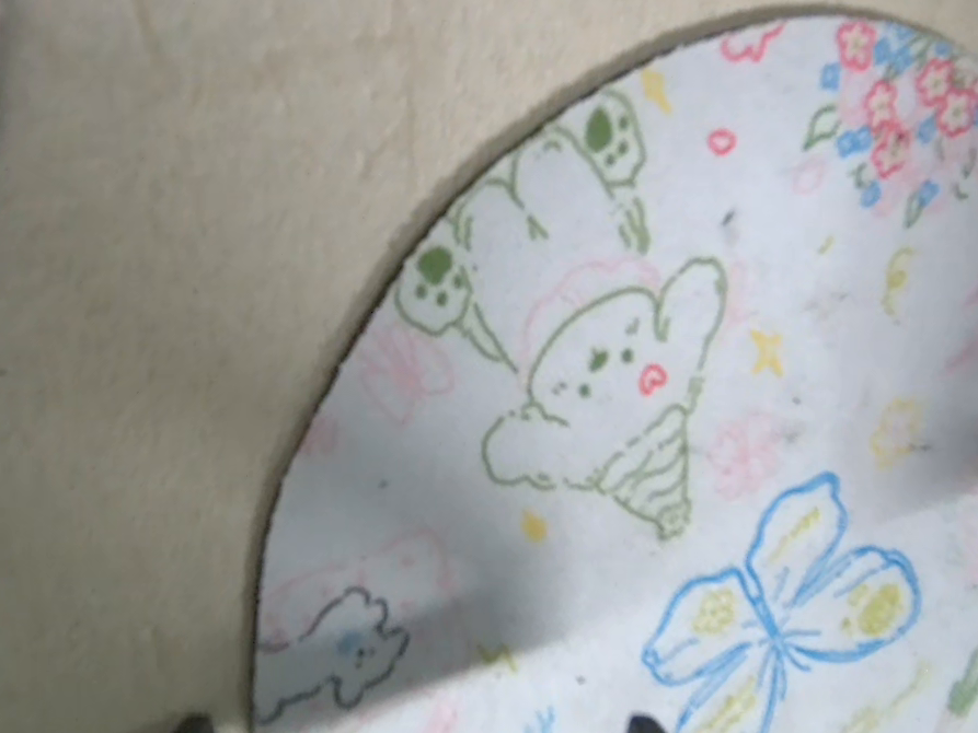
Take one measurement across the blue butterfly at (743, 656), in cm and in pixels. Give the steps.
Actual span ≈ 4.3 cm
Endpoints: (680, 716), (860, 547)
Apparent span = √((860 - 680)² + (716 - 547)²) = 247 px
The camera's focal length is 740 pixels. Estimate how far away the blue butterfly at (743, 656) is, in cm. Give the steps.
Depth = focal length · actual span / apparent span = 740 · 4.3 / 247 = 12.9 cm
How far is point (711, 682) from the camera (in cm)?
12.6
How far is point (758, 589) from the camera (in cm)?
12.4
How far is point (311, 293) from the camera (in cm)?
8.4
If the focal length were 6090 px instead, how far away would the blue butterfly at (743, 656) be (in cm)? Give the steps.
Depth = focal length · actual span / apparent span = 6090 · 4.3 / 247 = 106.0 cm
